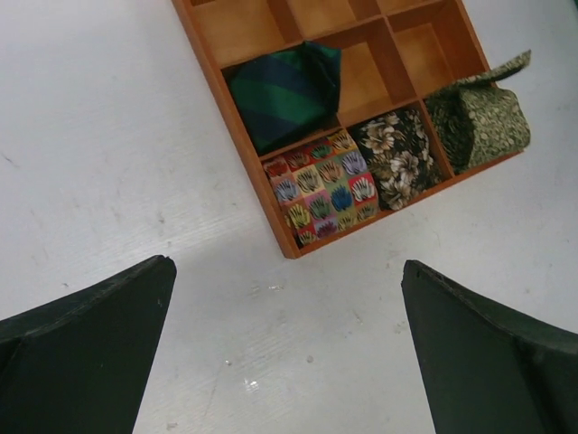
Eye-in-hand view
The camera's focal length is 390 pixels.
Right now, the fabric at column 284, row 85 is 20 cm from the gripper tips.
